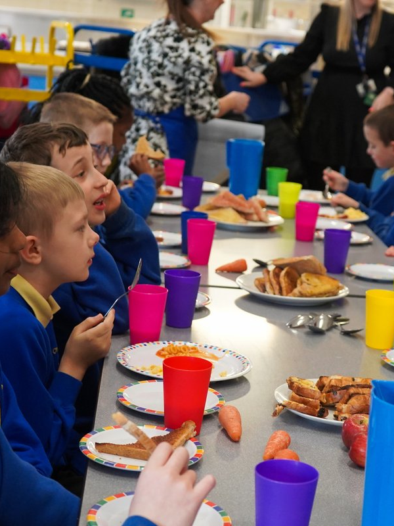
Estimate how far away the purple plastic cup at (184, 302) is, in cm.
180.4
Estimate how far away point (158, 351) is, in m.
1.569
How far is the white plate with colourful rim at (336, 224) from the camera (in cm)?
315.2
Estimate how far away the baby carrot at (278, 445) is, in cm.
123.3
